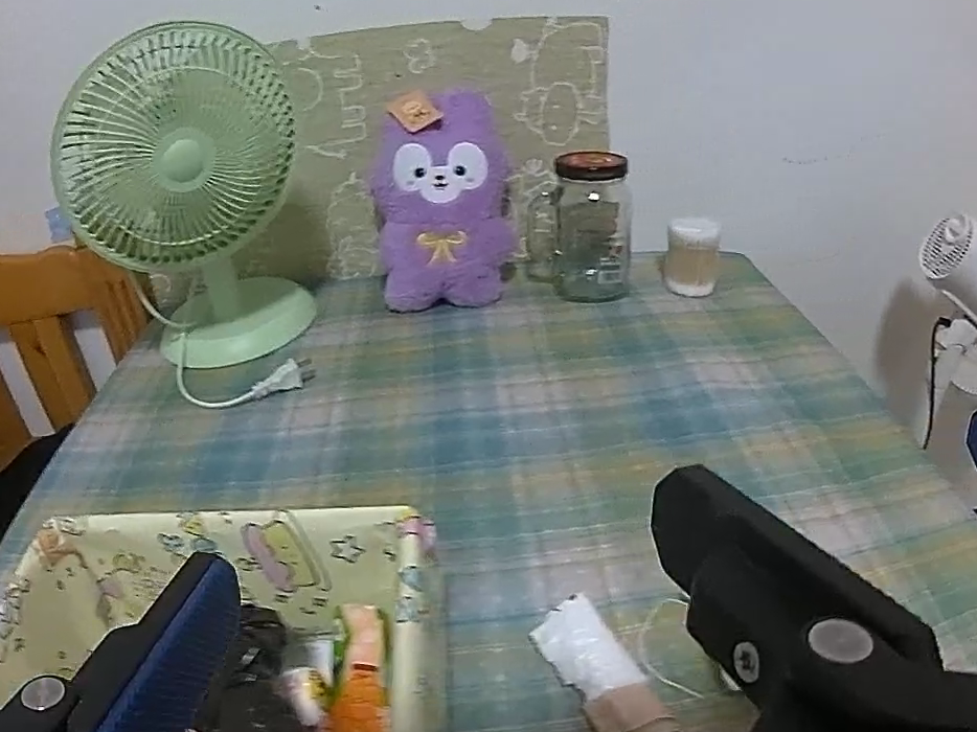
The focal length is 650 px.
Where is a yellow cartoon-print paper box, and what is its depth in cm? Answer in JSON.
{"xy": [90, 576], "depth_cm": 28.1}
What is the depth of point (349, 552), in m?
0.276
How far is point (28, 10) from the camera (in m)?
0.512
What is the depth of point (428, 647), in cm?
23.0
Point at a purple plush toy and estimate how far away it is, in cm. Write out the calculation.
Position in the image: (438, 180)
Edge pixels: (377, 206), (503, 195)
Span in pixels = √((503 − 377)² + (206 − 195)²) = 126 px
Real span ≈ 12.7 cm
Distance = focal length × real span ÷ span in pixels = 650 × 12.7 ÷ 126 = 65.5 cm
